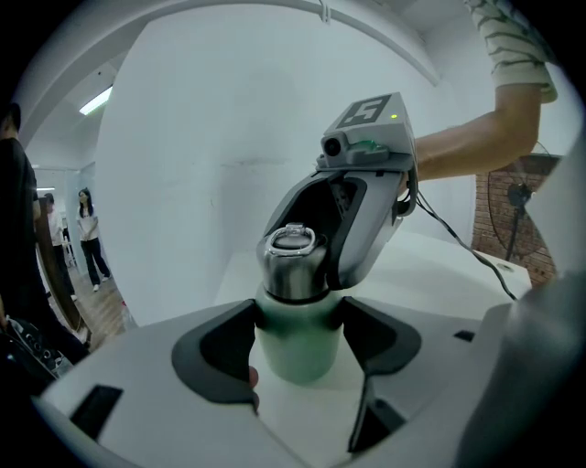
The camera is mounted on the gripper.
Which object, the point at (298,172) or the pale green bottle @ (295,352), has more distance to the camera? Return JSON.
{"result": "point at (298,172)"}
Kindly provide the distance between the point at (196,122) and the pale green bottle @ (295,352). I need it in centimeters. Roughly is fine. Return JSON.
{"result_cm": 58}
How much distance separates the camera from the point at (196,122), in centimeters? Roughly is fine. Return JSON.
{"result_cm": 31}
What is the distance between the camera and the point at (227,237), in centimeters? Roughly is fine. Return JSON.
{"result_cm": 41}
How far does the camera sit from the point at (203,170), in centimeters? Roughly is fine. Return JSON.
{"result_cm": 35}
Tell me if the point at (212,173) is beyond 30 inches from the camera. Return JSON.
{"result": false}
